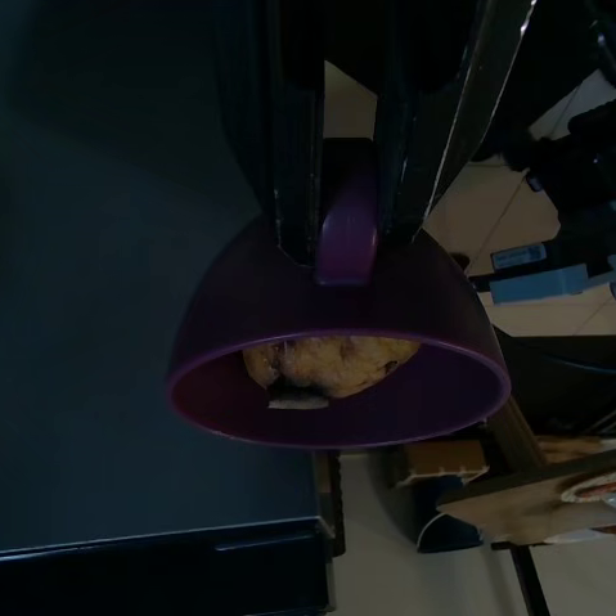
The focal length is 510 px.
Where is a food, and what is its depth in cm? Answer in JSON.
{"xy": [304, 372], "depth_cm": 15.1}
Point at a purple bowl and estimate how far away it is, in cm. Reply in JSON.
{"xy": [256, 297], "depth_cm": 10.0}
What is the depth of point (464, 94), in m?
0.068
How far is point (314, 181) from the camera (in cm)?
7.8
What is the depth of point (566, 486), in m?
0.830
